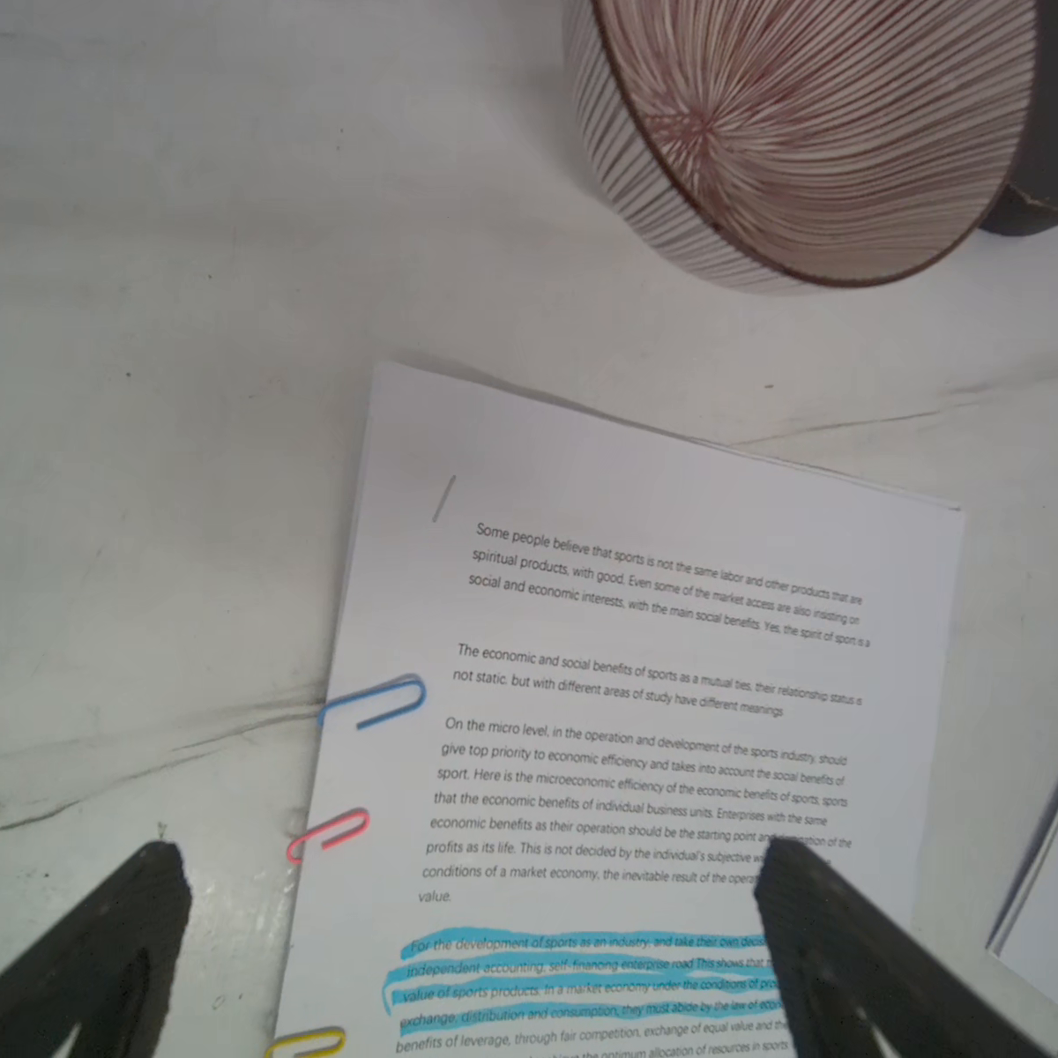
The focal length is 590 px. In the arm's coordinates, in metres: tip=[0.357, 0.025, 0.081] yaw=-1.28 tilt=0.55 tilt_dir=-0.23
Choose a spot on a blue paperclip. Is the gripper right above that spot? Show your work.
Blue paperclip: pixel (407, 681)
Where the gripper would land: (386, 733)
Gap right in the picture ≈ 0.006 m
Gap up in the picture ≈ 0.013 m
Picture right, in the arm's axes = (cos(yaw), sin(yaw)) = (cos(-1.28), sin(-1.28)) = (0.287, -0.958)
Picture up, in the arm's axes = (-sin(yaw), cos(yaw)) = (0.958, 0.287)
Move = gap right * picture right + gap up * picture up = 0.006 * (0.287, -0.958) + 0.013 * (0.958, 0.287) = (0.014, -0.002) m
Goal = tip + move = (0.357, 0.025) + (0.014, -0.002) = (0.371, 0.023) m
Length of the move = sqrt(0.014^2 + (-0.002)^2) = 0.014 m
Lined up (within 0.02 m)? 0.014 < 0.02, so yes
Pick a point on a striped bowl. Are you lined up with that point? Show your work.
Striped bowl: pixel (801, 137)
Where the gripper would land: (386, 733)
Gap right in the picture ≈ 0.110 m
Gap up in the picture ≈ 0.151 m
Picture right, in the arm's axes = (cos(yaw), sin(yaw)) = (cos(-1.28), sin(-1.28)) = (0.287, -0.958)
Picture up, in the arm's axes = (-sin(yaw), cos(yaw)) = (0.958, 0.287)
Move = gap right * picture right + gap up * picture up = 0.110 * (0.287, -0.958) + 0.151 * (0.958, 0.287) = (0.176, -0.062) m
Goal = tip + move = (0.357, 0.025) + (0.176, -0.062) = (0.533, -0.037) m
Length of the move = sqrt(0.176^2 + (-0.062)^2) = 0.187 m
Lined up (within 0.02 m)? 0.187 >= 0.02, so no
